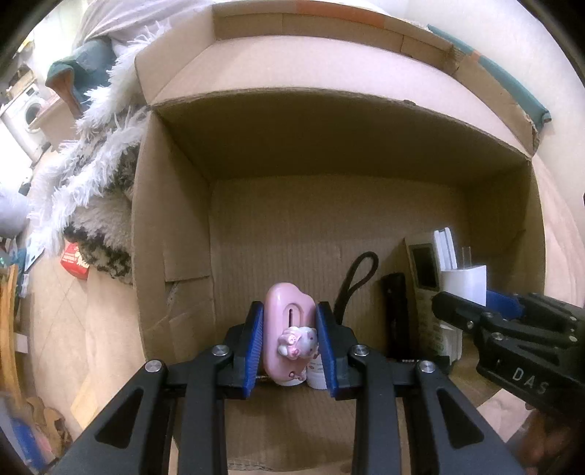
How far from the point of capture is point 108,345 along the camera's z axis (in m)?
0.159

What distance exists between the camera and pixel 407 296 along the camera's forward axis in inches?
7.20

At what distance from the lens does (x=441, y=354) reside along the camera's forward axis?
0.479ft

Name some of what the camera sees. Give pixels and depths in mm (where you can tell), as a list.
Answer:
- open cardboard box (171,234): 105 mm
- shaggy rug (91,204)
- white remote (424,277): 167 mm
- red packet (74,260)

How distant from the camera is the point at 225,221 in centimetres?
17.6

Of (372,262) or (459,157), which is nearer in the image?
(459,157)

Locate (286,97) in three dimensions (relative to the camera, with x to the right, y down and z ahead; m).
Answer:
(-0.002, -0.066, 0.082)

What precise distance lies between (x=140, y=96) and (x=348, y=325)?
0.266 m

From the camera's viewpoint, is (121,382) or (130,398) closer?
(130,398)

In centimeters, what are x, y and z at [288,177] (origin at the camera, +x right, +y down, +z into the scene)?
(-0.2, -5.9, 18.1)

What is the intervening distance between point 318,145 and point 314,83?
5.0 centimetres

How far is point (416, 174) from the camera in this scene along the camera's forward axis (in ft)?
0.567

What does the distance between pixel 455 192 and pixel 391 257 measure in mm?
117

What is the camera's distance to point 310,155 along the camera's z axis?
0.478ft

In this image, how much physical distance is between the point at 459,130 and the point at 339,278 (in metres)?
0.143

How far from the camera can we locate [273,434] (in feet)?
0.337

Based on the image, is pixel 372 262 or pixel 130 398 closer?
pixel 130 398

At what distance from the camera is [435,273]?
0.151 metres
